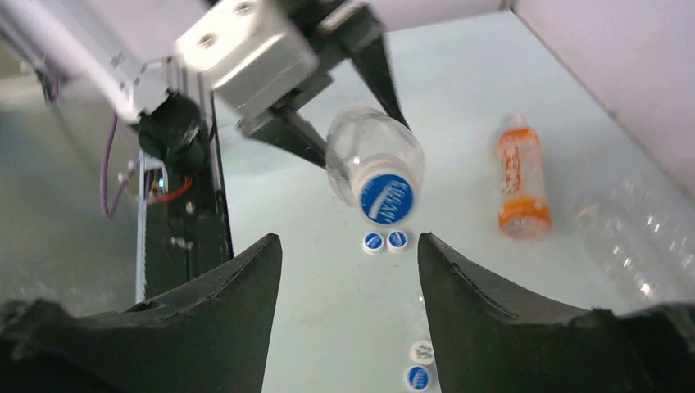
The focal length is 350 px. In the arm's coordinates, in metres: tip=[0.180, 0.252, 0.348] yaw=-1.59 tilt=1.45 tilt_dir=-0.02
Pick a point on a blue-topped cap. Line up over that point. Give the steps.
Blue-topped cap: pixel (385, 197)
Going straight down, the gripper lands at: (353, 359)
Offset right in the image ~ 0.017 m
Offset up in the image ~ 0.019 m
Image right, in the arm's axes = (cos(yaw), sin(yaw)) = (cos(-1.59), sin(-1.59)) = (-0.019, -1.000)
Image up, in the arm's axes = (-sin(yaw), cos(yaw)) = (1.000, -0.019)
Move = offset right * image right + offset up * image up = 0.017 * (-0.019, -1.000) + 0.019 * (1.000, -0.019) = (0.019, -0.017) m
Target = tip + move = (0.180, 0.252) + (0.019, -0.017) = (0.199, 0.235) m
Distance to move = sqrt(0.019**2 + (-0.017)**2) = 0.025 m
Already lined up (within 0.02 m)? 0.025 >= 0.02, so no
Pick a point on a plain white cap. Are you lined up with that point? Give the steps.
Plain white cap: pixel (421, 353)
Going straight down, the gripper lands at: (353, 359)
Offset right in the image ~ 0.084 m
Offset up in the image ~ 0.006 m
Image right, in the arm's axes = (cos(yaw), sin(yaw)) = (cos(-1.59), sin(-1.59)) = (-0.019, -1.000)
Image up, in the arm's axes = (-sin(yaw), cos(yaw)) = (1.000, -0.019)
Move = offset right * image right + offset up * image up = 0.084 * (-0.019, -1.000) + 0.006 * (1.000, -0.019) = (0.004, -0.084) m
Target = tip + move = (0.180, 0.252) + (0.004, -0.084) = (0.184, 0.168) m
Distance to move = sqrt(0.004**2 + (-0.084)**2) = 0.084 m
Lined up (within 0.02 m)? 0.084 >= 0.02, so no
